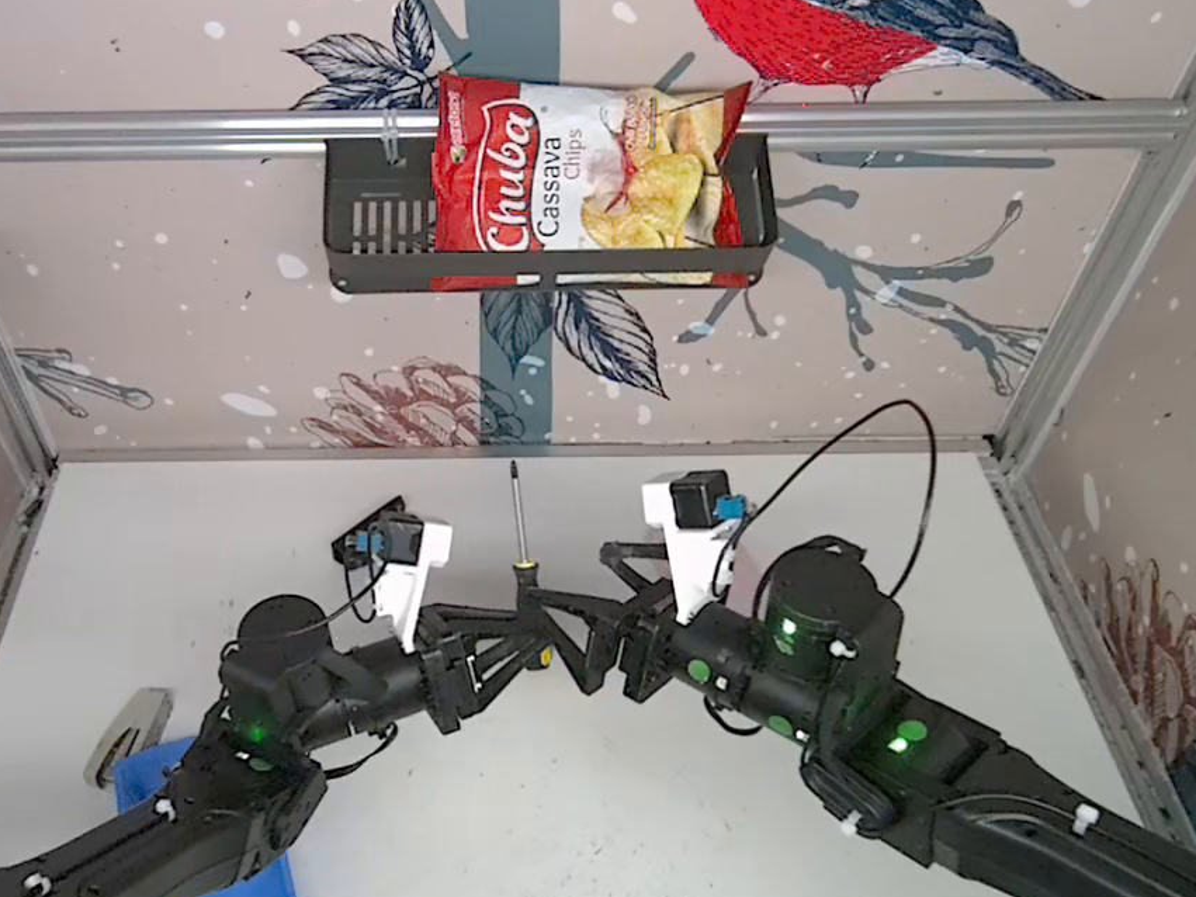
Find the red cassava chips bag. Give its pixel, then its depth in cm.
(520, 168), 89.2 cm
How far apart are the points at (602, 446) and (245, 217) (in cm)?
50.8
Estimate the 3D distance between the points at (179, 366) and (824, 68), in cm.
74.2
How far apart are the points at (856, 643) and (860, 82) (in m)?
0.643
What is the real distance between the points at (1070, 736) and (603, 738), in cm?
46.4
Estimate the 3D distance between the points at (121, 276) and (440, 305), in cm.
34.1
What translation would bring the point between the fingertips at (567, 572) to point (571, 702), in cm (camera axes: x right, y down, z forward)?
-0.3, 8.2, -6.1
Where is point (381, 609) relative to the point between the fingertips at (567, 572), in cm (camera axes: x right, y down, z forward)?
-13.0, 2.5, -2.1
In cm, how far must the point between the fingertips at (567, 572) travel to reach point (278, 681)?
22.5
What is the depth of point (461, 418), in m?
1.250
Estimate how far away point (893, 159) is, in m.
1.000
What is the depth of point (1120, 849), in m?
0.494
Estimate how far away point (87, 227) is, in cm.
106.0
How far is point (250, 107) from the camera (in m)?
0.961
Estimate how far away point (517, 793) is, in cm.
95.3
